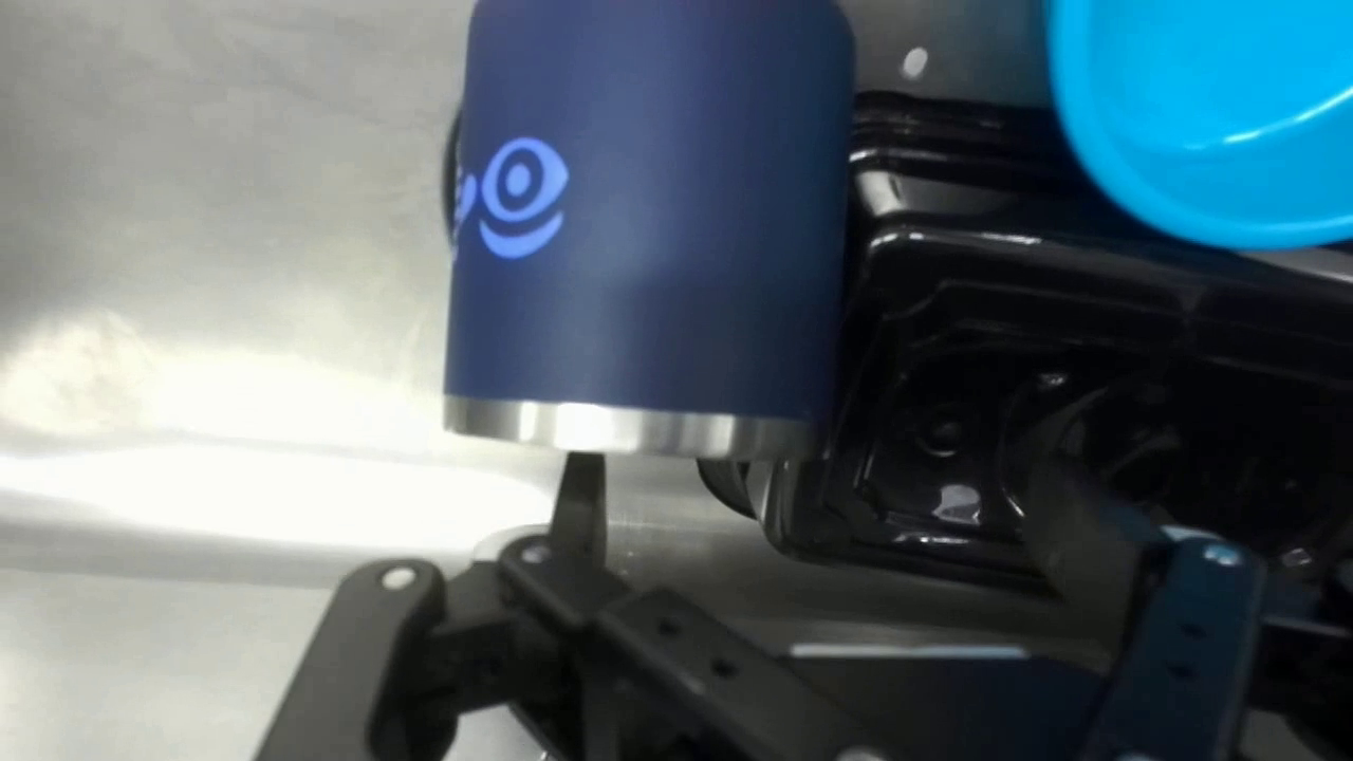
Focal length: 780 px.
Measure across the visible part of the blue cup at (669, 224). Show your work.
Real size ≈ 8.3 cm
Edge pixels: (449, 214), (845, 233)
Apparent size = sqrt((845 - 449)^2 + (233 - 214)^2) = 396 px
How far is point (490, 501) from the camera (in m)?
0.27
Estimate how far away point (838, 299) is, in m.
0.17
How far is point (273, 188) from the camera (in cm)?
22.0
